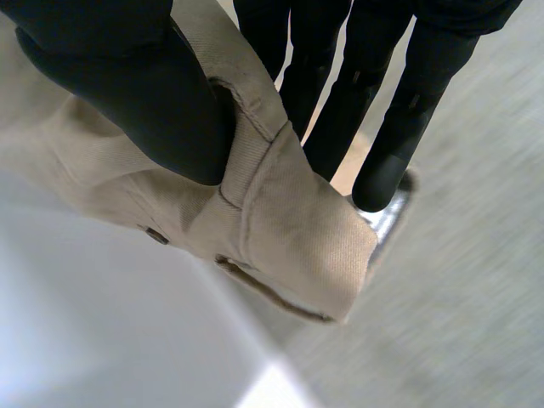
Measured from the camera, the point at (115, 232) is 20 in away.
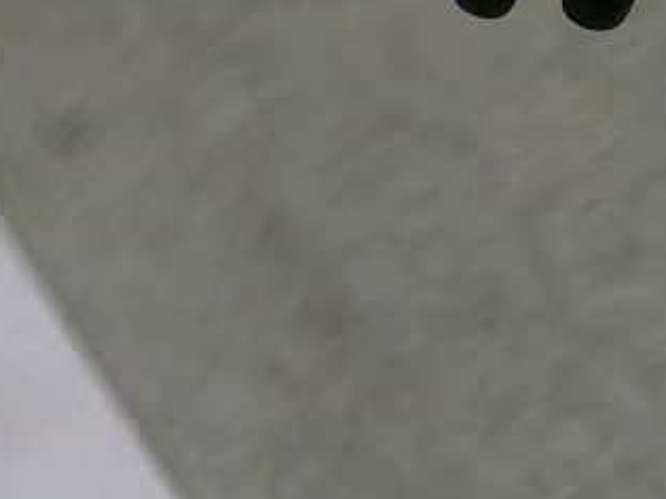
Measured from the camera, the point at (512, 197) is 21 in away.
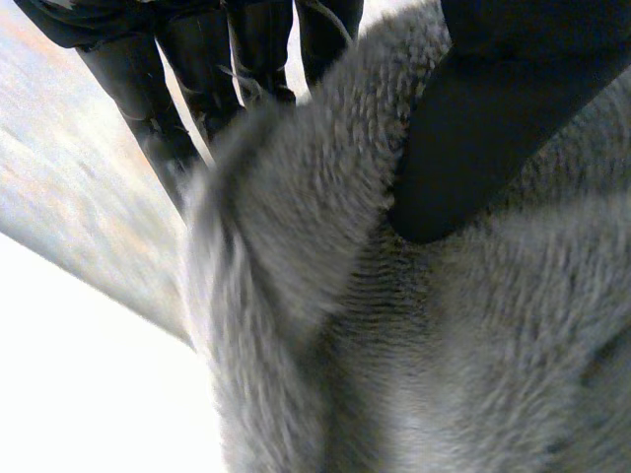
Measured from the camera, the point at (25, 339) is 16 in away.
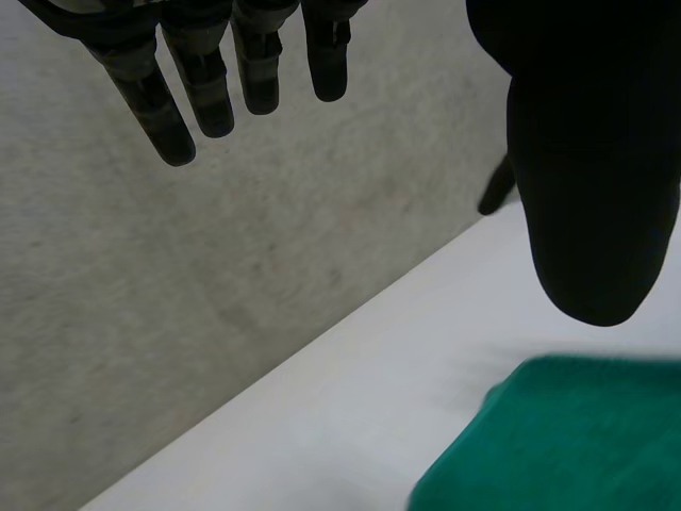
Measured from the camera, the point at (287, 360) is 26 in away.
